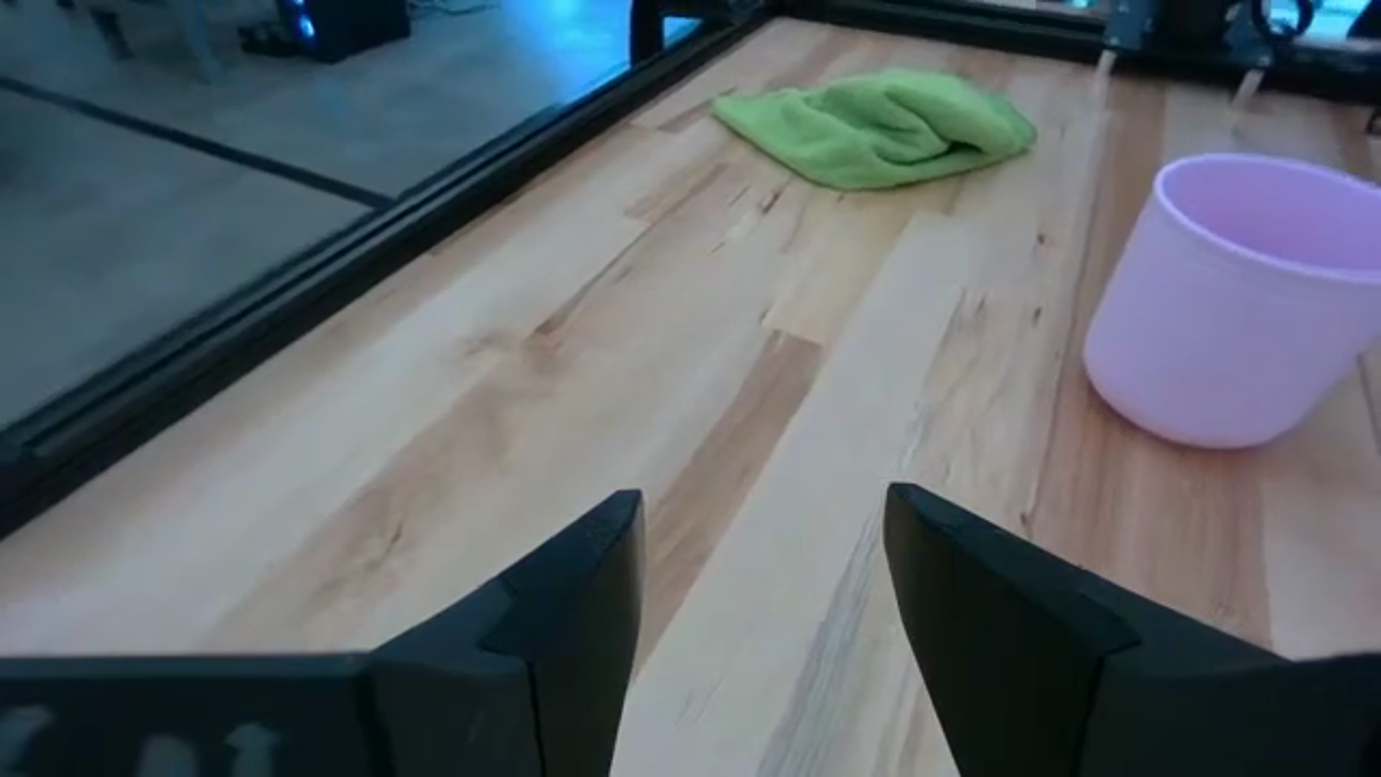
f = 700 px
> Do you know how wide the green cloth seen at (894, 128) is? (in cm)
6.9
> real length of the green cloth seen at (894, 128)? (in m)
0.173
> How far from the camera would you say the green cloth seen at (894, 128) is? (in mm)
427
